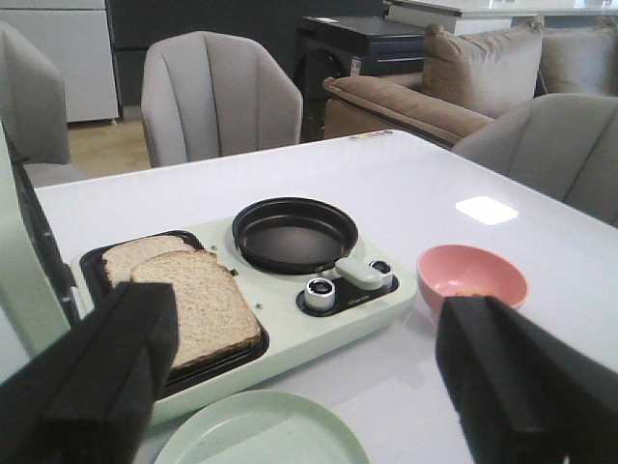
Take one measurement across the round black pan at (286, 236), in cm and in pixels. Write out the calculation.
True size ≈ 16.0 cm
Opposite edges: (234, 235), (357, 235)
Apparent size = 357 - 234 = 123 px
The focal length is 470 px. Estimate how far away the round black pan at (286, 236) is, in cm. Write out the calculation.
Depth = focal length · true size / apparent size = 470 · 16.0 / 123 = 61.1 cm
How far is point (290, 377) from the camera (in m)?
0.501
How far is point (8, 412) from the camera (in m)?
0.067
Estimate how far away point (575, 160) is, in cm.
101.0
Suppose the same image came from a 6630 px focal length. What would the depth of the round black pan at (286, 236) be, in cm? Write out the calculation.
Depth = focal length · true size / apparent size = 6630 · 16.0 / 123 = 862.4 cm
